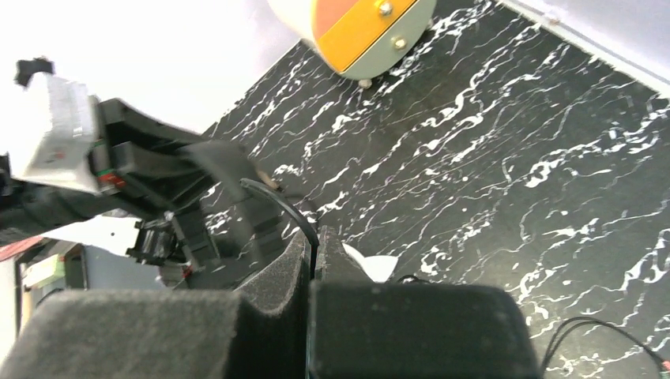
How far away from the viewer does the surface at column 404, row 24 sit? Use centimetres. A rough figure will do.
~56 cm.
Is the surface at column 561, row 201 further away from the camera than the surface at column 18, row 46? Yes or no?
No.
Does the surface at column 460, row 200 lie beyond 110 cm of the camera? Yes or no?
No.
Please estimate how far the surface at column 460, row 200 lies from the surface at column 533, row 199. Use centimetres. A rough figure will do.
~10 cm.
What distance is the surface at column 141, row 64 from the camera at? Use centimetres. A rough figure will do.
~71 cm.
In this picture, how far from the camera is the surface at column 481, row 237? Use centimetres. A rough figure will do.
~49 cm.
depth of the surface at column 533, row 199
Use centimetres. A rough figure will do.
~47 cm.
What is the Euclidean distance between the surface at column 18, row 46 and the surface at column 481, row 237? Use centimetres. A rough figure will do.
~83 cm.
